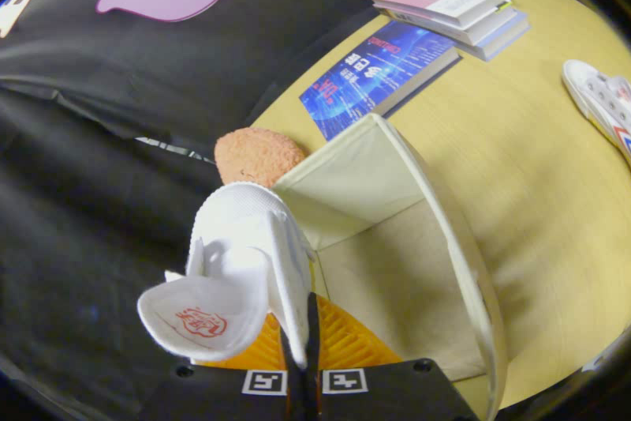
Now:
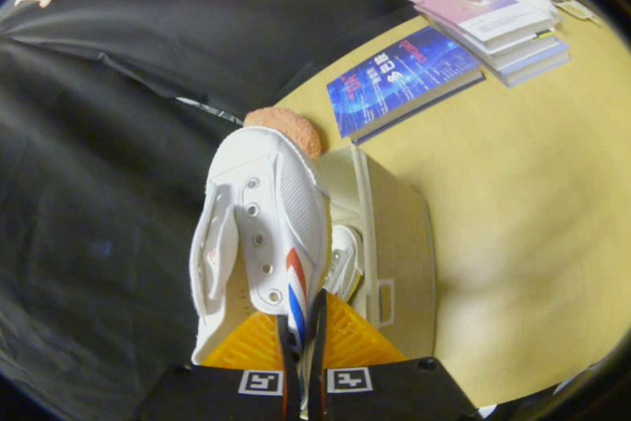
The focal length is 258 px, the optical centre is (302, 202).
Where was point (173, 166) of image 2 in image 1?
[141, 213]
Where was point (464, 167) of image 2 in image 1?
[476, 145]
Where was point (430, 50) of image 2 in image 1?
[401, 41]
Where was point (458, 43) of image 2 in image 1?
[426, 29]
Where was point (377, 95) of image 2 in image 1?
[358, 92]
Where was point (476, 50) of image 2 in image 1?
[448, 31]
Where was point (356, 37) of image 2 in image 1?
[320, 46]
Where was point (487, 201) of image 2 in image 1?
[512, 172]
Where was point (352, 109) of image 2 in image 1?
[334, 113]
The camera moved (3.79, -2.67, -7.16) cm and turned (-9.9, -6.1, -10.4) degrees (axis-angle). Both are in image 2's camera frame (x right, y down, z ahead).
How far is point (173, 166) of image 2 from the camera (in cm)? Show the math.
Match in image 1: (141, 213)
Lens distortion: too large to triangulate
Depth ≈ 64.4 cm
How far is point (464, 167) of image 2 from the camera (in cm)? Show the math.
Match in image 1: (476, 145)
Lens distortion: too large to triangulate
Depth ≈ 29.2 cm
